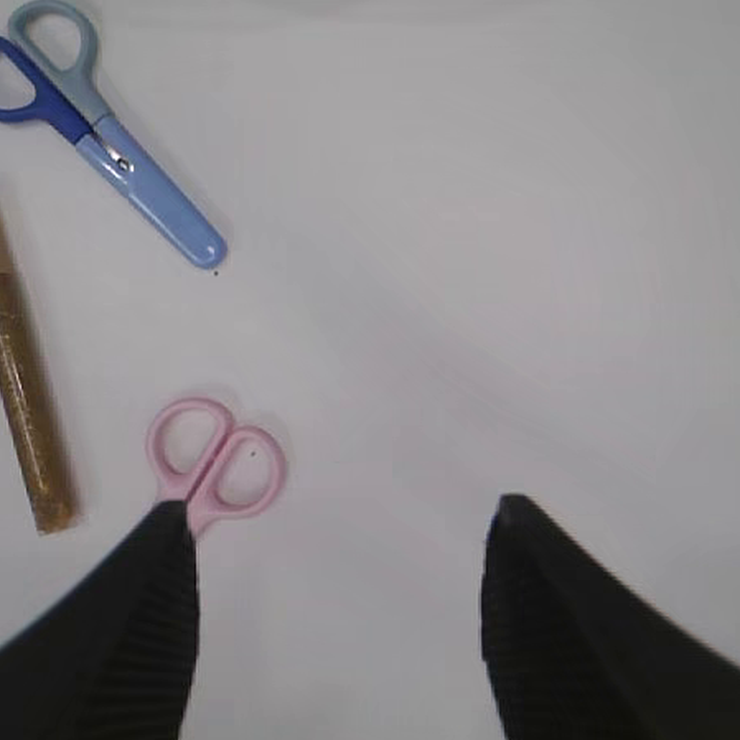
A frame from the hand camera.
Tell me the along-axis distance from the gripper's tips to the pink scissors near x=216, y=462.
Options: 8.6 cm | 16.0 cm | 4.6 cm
16.0 cm
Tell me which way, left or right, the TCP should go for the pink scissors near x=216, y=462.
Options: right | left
left
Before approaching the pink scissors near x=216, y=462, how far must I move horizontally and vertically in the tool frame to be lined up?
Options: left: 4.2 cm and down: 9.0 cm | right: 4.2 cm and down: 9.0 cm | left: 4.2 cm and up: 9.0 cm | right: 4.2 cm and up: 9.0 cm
left: 4.2 cm and down: 9.0 cm
